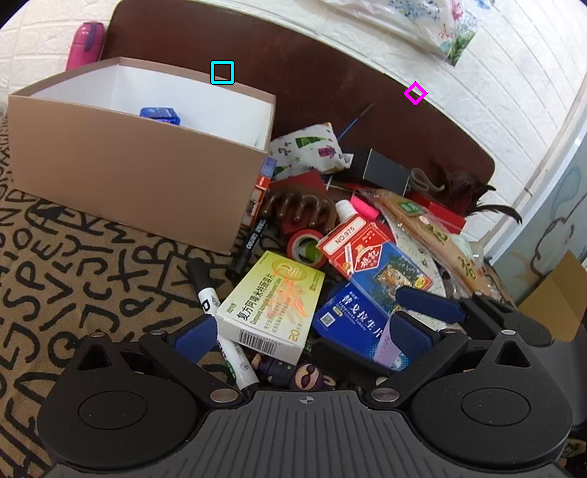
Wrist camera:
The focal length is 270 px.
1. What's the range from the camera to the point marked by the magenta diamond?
Around 41.4 cm
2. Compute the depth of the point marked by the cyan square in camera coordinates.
Around 36.8 cm
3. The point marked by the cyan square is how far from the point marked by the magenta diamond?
Around 33.9 cm
